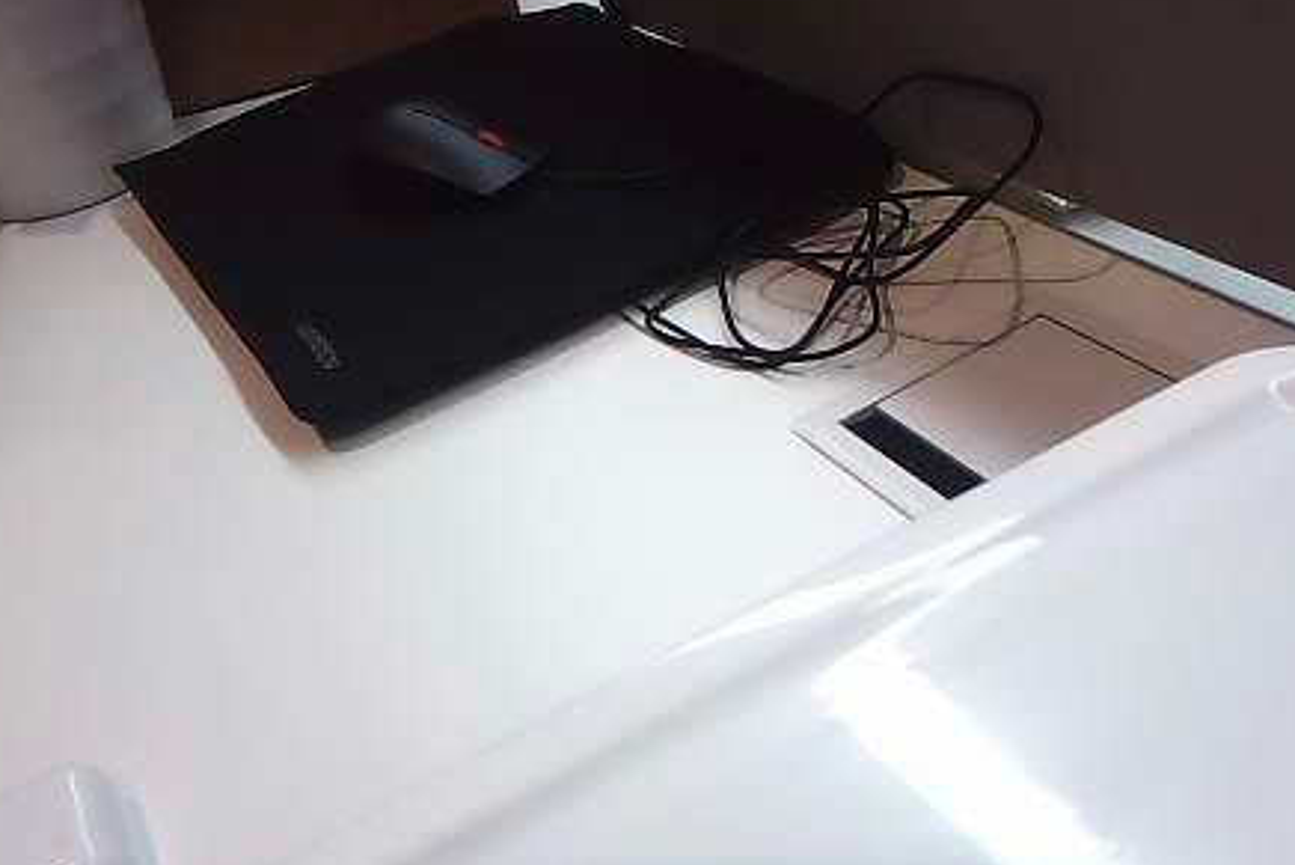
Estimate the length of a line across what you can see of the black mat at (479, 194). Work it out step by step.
Real size ≈ 27.7 cm
Edge pixels: (223, 312), (744, 74)
Size in pixels = √((744 − 223)² + (312 − 74)²) = 573 px
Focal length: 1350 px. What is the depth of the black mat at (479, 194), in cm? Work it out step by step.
Distance from the camera = focal length × real size ÷ size in pixels = 1350 × 27.7 ÷ 573 = 65.3 cm
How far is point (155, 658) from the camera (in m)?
0.44
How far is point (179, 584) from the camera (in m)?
0.47
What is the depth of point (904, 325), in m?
0.52
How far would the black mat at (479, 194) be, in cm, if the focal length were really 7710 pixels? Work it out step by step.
Distance from the camera = focal length × real size ÷ size in pixels = 7710 × 27.7 ÷ 573 = 372.7 cm
